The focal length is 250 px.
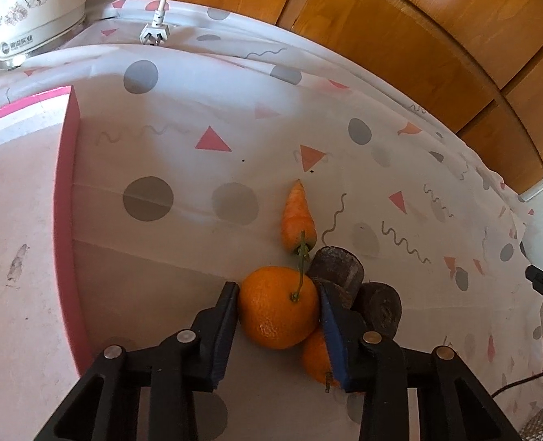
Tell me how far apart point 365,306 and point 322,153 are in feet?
0.45

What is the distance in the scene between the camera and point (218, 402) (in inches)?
3.86

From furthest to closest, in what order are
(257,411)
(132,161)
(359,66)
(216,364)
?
(359,66) → (132,161) → (257,411) → (216,364)

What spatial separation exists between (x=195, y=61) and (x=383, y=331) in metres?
0.25

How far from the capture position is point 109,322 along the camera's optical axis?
9.6cm

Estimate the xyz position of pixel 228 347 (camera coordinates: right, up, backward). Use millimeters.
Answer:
(-16, -48, -85)

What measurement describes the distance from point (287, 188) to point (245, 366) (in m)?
0.12

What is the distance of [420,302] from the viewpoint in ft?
0.59

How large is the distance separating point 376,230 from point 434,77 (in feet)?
1.04

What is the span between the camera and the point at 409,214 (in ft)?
0.75

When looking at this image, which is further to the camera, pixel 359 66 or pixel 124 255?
pixel 359 66

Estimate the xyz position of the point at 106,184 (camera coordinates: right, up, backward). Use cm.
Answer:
(-9.9, 2.2, -12.6)

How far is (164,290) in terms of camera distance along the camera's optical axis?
11.5 centimetres

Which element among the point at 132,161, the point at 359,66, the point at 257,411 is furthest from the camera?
the point at 359,66

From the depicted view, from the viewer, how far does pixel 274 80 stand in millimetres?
210

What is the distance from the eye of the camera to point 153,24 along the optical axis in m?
0.18

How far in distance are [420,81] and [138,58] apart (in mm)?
398

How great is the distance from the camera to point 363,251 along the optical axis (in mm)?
181

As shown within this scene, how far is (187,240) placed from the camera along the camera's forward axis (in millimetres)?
133

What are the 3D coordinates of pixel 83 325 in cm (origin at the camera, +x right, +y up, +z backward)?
(-9.1, -5.0, -8.8)

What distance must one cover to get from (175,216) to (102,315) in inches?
2.72

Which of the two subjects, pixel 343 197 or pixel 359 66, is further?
pixel 359 66

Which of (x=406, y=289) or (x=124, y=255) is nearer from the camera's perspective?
(x=124, y=255)
